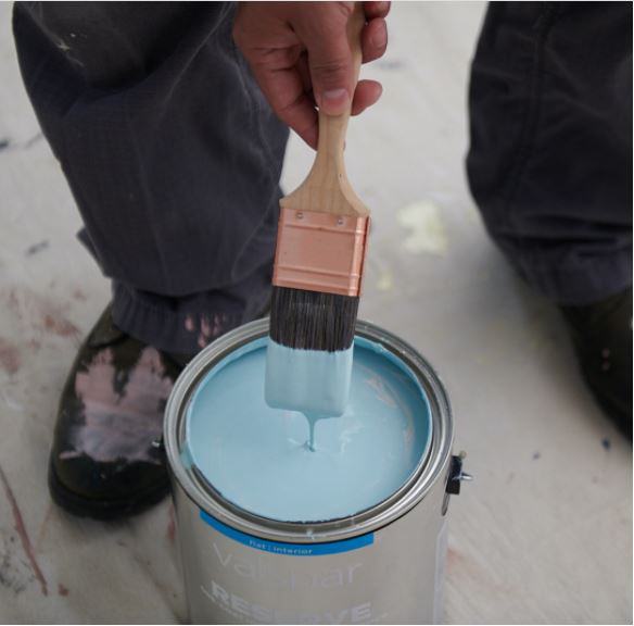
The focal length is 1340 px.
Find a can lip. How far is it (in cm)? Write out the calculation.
Location: (325, 527)
Edges: (166, 445), (451, 449)
Apparent size = √((451 - 166)² + (449 - 445)²) = 285 px
Physical size ≈ 16.8 cm
Distance from the camera = focal length × physical size / apparent size = 1340 × 16.8 / 285 = 79.0 cm
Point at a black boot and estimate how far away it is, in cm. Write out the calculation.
Location: (112, 426)
Edges: (99, 517), (110, 311)
Apparent size = √((110 - 99)² + (517 - 311)²) = 206 px
Physical size ≈ 15.7 cm
Distance from the camera = focal length × physical size / apparent size = 1340 × 15.7 / 206 = 102.1 cm
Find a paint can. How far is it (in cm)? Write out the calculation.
Location: (312, 552)
Edges: (177, 522), (446, 530)
Apparent size = √((446 - 177)² + (530 - 522)²) = 269 px
Physical size ≈ 16.1 cm
Distance from the camera = focal length × physical size / apparent size = 1340 × 16.1 / 269 = 80.2 cm
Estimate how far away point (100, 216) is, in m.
0.95
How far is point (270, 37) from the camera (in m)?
0.78
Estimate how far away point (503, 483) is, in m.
1.06
